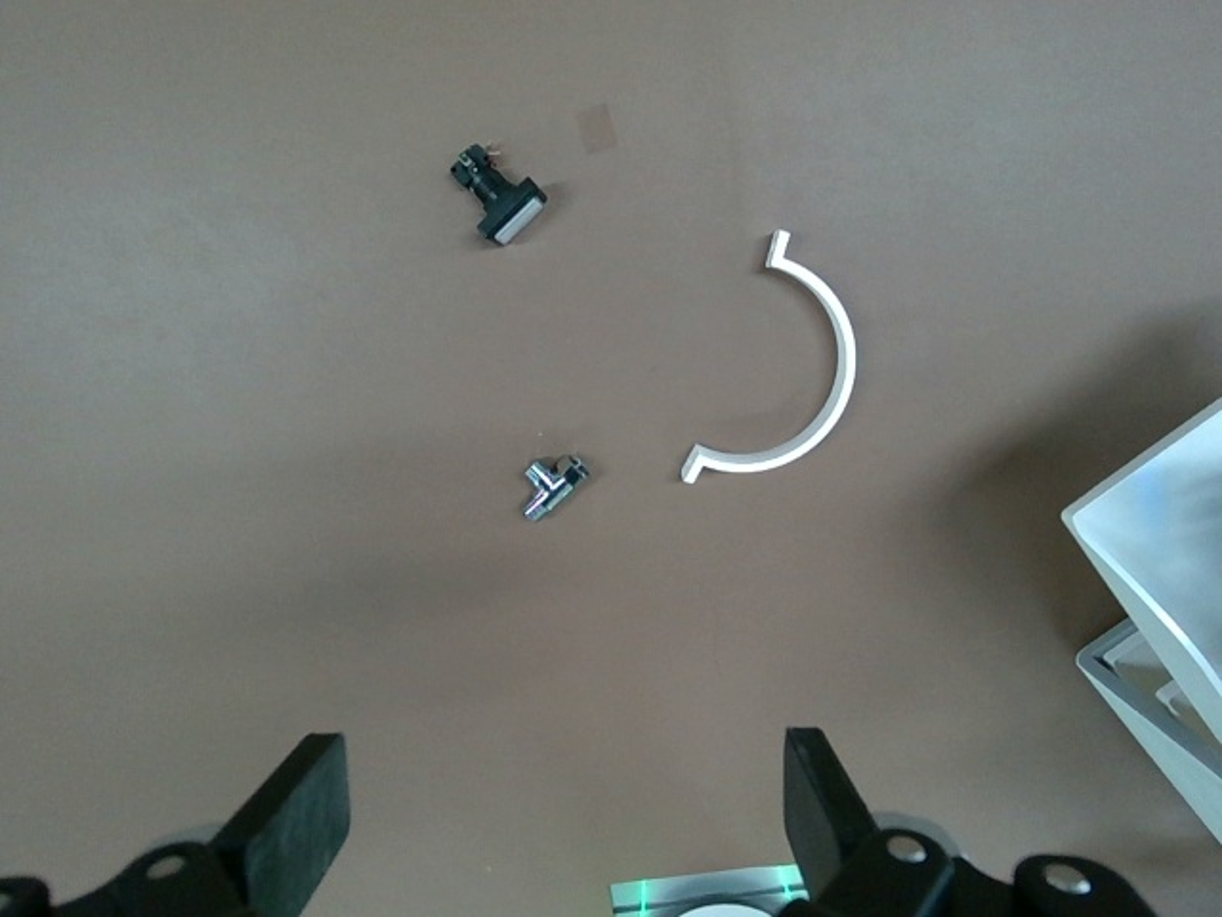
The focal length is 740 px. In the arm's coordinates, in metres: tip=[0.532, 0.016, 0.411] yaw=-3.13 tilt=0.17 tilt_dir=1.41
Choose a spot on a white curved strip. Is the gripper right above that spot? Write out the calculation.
White curved strip: at (739, 463)
Where the gripper would land: (618, 409)
Error right in the image ≈ 0.092 m
Error up in the image ≈ -0.040 m
Image right, in the arm's axes = (cos(yaw), sin(yaw)) = (cos(-3.13), sin(-3.13)) = (-1.000, -0.012)
Image up, in the arm's axes = (-sin(yaw), cos(yaw)) = (0.012, -1.000)
Move = error right × image right + error up × image up = 0.092 × (-1.000, -0.012) + (-0.040) × (0.012, -1.000) = (-0.092, 0.039) m
New position = tip + move = (0.532, 0.016) + (-0.092, 0.039) = (0.440, 0.055) m
Length of the move = √((-0.092)² + 0.039²) = 0.100 m
Lined up (within 0.02 m)? 0.100 ≥ 0.02, so no
